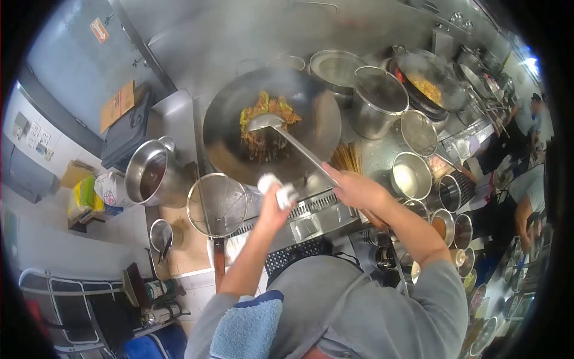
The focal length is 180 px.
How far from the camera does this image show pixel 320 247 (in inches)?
50.05

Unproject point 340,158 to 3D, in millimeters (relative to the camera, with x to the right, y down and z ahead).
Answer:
(230, -84, 646)

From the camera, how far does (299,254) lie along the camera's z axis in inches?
50.09

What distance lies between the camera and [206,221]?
2.146 feet

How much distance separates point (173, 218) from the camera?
2.145 feet

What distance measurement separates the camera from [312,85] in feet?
2.001

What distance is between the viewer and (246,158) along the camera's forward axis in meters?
0.615

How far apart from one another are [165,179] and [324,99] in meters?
0.580

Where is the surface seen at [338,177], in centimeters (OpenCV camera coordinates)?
(12.5, -0.8, 36.6)

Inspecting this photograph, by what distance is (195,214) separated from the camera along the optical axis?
64.6cm

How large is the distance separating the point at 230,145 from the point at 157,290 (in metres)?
1.204

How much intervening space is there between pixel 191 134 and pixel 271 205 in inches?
25.01

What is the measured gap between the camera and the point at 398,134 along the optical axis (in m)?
0.706

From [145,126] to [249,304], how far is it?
961mm

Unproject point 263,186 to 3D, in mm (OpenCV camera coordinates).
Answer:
(-39, 14, 473)

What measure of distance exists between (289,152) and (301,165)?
0.066m

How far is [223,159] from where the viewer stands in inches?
22.56

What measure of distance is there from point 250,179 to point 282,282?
338 millimetres
